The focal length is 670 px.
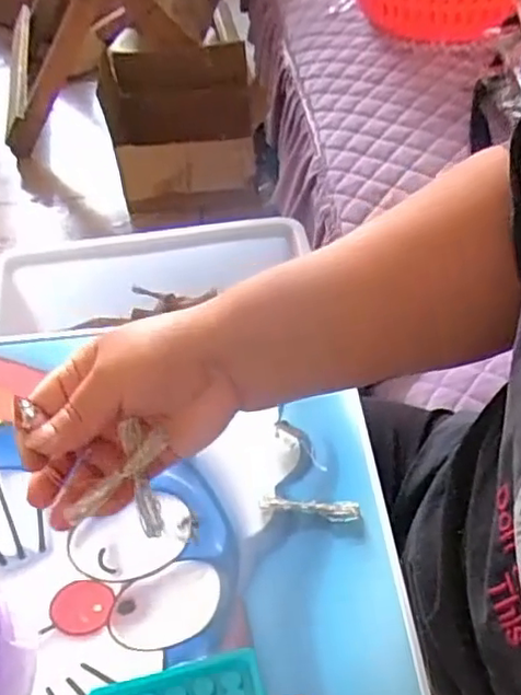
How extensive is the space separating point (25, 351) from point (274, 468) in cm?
22.0

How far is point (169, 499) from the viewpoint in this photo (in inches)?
17.00

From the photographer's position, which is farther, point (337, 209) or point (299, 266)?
point (337, 209)

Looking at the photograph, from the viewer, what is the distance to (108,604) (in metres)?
0.386

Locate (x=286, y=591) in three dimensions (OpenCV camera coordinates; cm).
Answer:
(1.6, 15.4, 39.9)

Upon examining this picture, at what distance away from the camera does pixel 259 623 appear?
38.8 centimetres

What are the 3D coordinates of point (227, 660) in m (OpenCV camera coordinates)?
(-0.019, 0.178, 0.356)

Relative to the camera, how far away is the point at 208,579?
39.6cm

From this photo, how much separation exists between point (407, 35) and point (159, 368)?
739 millimetres

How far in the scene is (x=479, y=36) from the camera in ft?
2.972

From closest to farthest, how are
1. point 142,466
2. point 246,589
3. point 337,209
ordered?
point 142,466, point 246,589, point 337,209

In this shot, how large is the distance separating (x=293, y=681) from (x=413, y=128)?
64.9 centimetres

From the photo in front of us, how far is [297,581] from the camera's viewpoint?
0.402 m

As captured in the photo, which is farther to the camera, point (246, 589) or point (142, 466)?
point (246, 589)

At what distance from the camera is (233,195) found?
145.3cm

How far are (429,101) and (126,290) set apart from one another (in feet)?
1.391

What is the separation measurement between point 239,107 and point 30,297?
3.150 ft

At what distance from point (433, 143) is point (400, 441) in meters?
0.423

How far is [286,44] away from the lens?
1.054 meters

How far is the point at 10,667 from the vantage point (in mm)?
290

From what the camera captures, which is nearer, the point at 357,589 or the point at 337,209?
the point at 357,589

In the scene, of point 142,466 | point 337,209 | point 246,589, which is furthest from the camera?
point 337,209

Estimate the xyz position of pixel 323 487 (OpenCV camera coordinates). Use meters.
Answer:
(0.041, 0.095, 0.432)
